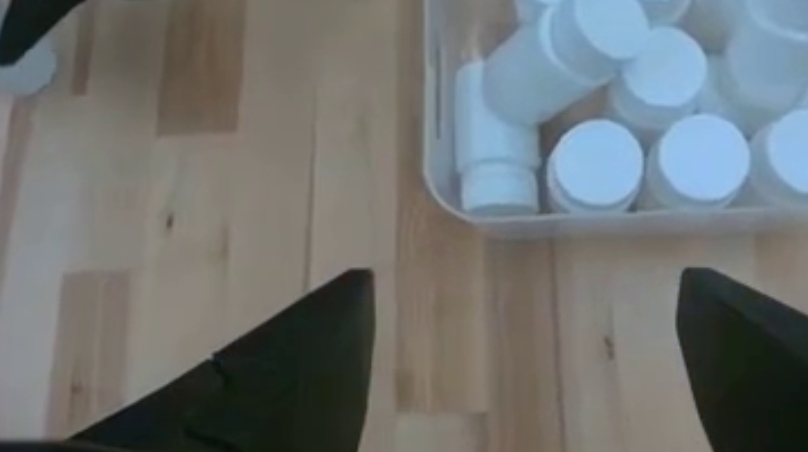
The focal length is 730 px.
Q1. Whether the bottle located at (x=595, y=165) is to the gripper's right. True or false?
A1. true

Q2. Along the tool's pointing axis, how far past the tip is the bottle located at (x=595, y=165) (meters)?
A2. 0.180 m

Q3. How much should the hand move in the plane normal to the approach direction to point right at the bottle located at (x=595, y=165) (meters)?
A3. right: 0.044 m; down: 0.045 m

